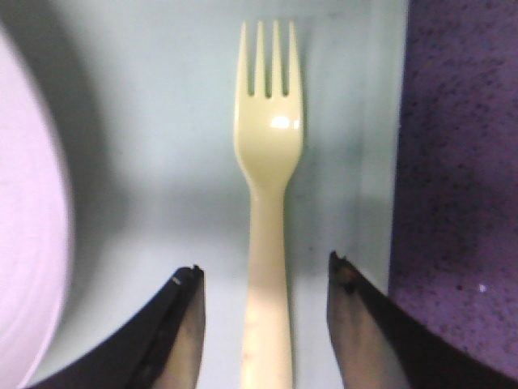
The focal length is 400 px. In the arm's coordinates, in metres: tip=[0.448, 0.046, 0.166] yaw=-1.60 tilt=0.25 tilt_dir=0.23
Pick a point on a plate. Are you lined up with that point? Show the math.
Plate: pixel (35, 220)
Spot straight below the gripper: (272, 254)
Error right in the image: about -0.093 m
Error up in the image: about 0.014 m
Image right, in the arm's axes = (cos(yaw), sin(yaw)) = (cos(-1.60), sin(-1.60)) = (-0.029, -1.000)
Image up, in the arm's axes = (-sin(yaw), cos(yaw)) = (1.000, -0.029)
Move = error right * image right + error up * image up = -0.093 * (-0.029, -1.000) + 0.014 * (1.000, -0.029) = (0.017, 0.093) m
Goal = tip + move = (0.448, 0.046) + (0.017, 0.093) = (0.465, 0.139) m
Distance to move = sqrt(0.017^2 + 0.093^2) = 0.095 m
Lined up (within 0.02 m)? 0.095 >= 0.02, so no
